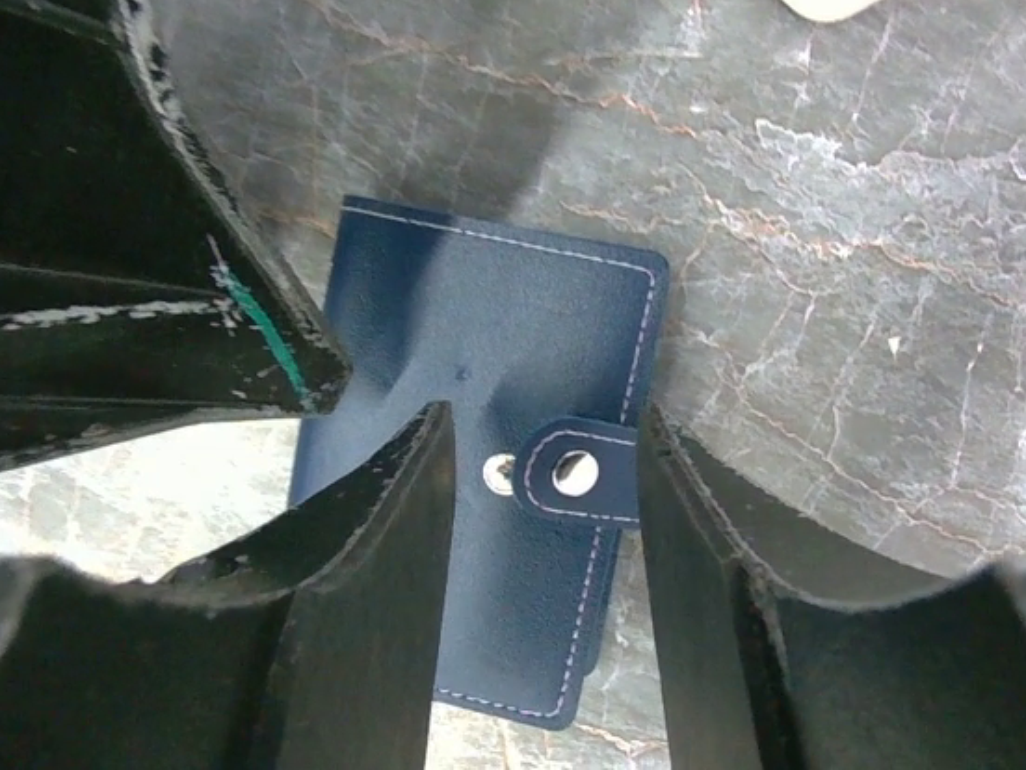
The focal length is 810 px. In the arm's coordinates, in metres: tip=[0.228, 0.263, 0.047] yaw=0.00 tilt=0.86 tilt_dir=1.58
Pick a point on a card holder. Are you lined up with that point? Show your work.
Card holder: at (487, 333)
Where the gripper would land, going straight down: (547, 400)
Gap right in the image ≈ -0.013 m
Gap up in the image ≈ 0.015 m
Image right, in the arm's axes = (cos(yaw), sin(yaw)) = (cos(0.00), sin(0.00)) = (1.000, 0.000)
Image up, in the arm's axes = (-sin(yaw), cos(yaw)) = (0.000, 1.000)
Move = gap right * image right + gap up * image up = -0.013 * (1.000, 0.000) + 0.015 * (0.000, 1.000) = (-0.013, 0.015) m
Target = tip + move = (0.228, 0.263) + (-0.013, 0.015) = (0.215, 0.278) m
Length of the move = sqrt((-0.013)^2 + 0.015^2) = 0.01985 m
Lined up (within 0.02 m)? 0.01985 < 0.02, so yes
